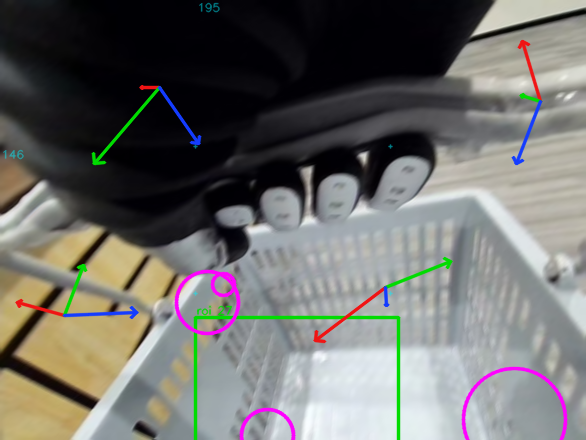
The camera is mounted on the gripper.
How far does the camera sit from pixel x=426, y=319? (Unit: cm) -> Pixel x=426, y=319 sits about 32.2 centimetres away.
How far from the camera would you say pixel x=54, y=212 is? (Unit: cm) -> Its depth is about 9.0 centimetres.
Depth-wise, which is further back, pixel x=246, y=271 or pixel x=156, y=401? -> Pixel x=246, y=271 sits farther back.
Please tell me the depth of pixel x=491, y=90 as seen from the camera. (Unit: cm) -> 6.5 centimetres from the camera.
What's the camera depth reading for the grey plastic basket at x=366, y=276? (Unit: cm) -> Approximately 31.0 centimetres.
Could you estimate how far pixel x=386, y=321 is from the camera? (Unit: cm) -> Estimated at 33.6 centimetres.
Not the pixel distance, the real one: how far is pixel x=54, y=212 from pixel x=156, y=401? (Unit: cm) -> Best guess: 15.8 centimetres.
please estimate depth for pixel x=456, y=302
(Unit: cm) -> Depth: 29.3 centimetres.
